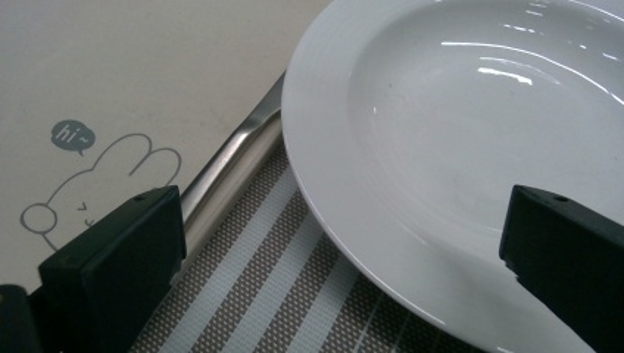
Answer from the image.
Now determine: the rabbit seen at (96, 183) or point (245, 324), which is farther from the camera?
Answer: The rabbit seen at (96, 183)
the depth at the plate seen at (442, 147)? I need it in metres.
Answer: 0.159 m
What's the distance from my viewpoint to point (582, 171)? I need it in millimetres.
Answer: 150 mm
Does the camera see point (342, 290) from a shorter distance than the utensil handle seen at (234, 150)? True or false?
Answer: True
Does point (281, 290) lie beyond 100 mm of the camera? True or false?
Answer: True
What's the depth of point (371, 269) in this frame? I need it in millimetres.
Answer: 111 mm
